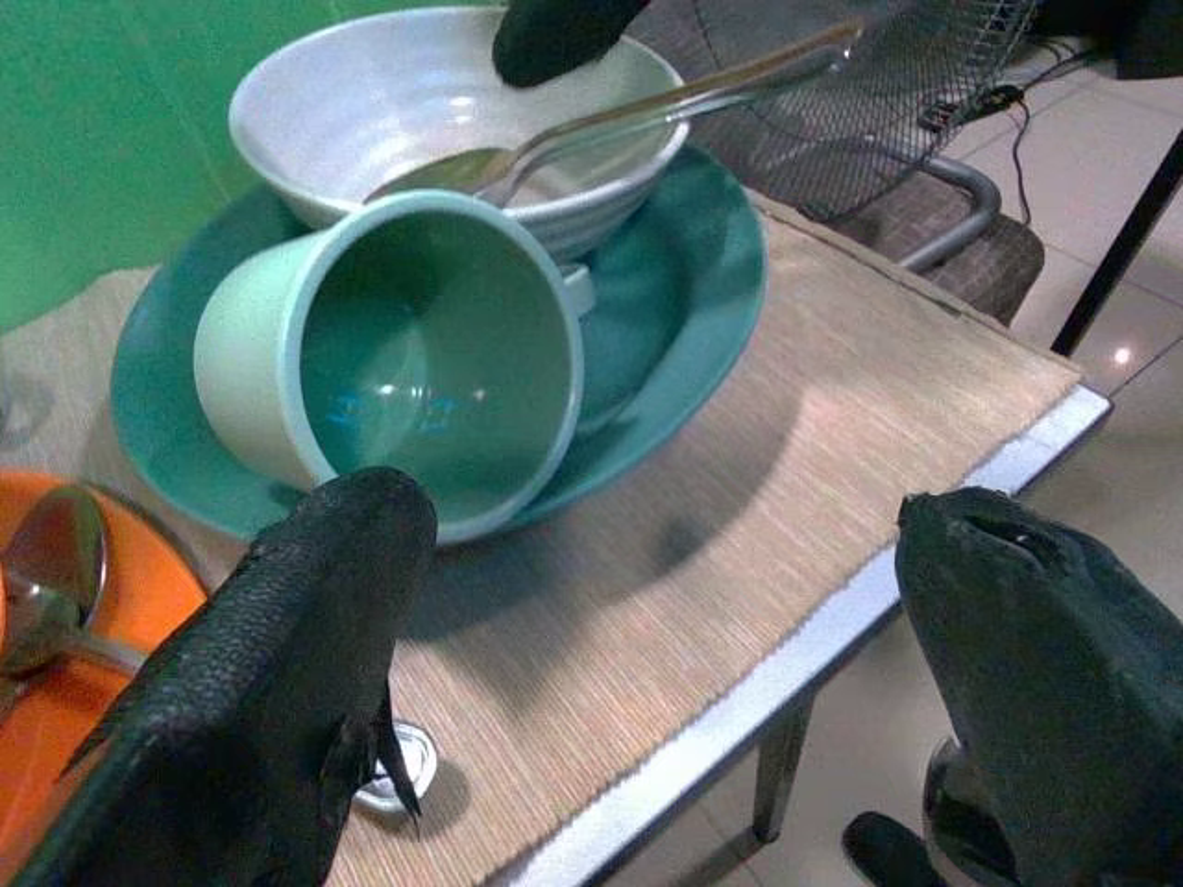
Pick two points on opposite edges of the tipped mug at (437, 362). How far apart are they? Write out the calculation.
Real span: about 9.8 cm
Edges: (225, 280), (576, 417)
Span in the image = sqrt((576 - 225)^2 + (417 - 280)^2) = 377 px
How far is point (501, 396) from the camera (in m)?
0.215
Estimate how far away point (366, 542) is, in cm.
7.8
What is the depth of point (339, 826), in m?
0.075
